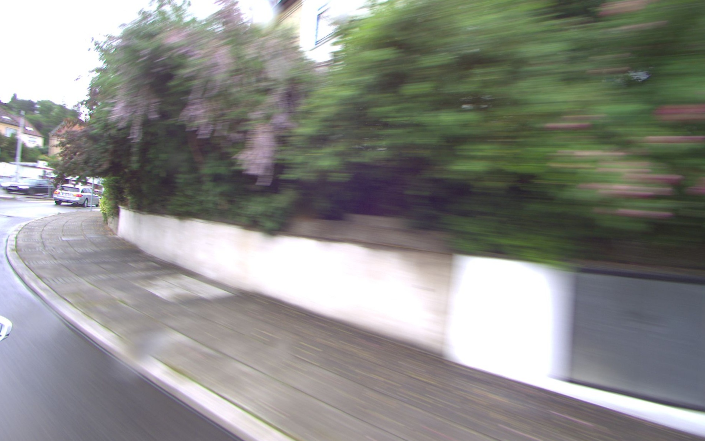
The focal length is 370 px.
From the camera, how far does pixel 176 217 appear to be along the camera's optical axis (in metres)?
7.97

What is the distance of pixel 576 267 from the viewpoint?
3698 millimetres

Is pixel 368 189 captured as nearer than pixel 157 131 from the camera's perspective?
Yes

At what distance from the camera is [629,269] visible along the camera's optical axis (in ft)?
11.4

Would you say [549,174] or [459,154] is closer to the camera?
[549,174]

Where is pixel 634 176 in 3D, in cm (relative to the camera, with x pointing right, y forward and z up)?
(208, 269, 31)

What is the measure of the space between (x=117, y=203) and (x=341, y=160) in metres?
10.1

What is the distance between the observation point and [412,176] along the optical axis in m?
4.20

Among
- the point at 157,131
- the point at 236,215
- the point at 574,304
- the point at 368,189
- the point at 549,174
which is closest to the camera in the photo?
the point at 549,174

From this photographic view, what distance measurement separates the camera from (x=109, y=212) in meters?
11.9

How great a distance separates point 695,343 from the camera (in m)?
3.23

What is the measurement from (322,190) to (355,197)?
64 cm

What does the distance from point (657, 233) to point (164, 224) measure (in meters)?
8.77

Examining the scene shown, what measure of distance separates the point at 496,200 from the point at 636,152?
1289 millimetres

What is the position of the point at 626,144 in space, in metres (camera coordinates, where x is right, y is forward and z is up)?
(2.46, 3.29, 0.66)

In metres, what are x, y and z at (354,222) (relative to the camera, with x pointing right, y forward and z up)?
(0.03, 5.37, -0.03)

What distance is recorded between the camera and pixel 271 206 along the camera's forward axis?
5938 mm

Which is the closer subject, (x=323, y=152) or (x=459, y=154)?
(x=459, y=154)

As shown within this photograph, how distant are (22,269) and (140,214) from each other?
3.49m

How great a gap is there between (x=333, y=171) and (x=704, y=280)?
12.8 feet

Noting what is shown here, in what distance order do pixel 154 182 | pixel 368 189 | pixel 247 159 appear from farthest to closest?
1. pixel 154 182
2. pixel 368 189
3. pixel 247 159

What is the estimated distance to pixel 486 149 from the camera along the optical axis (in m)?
3.56

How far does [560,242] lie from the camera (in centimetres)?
380
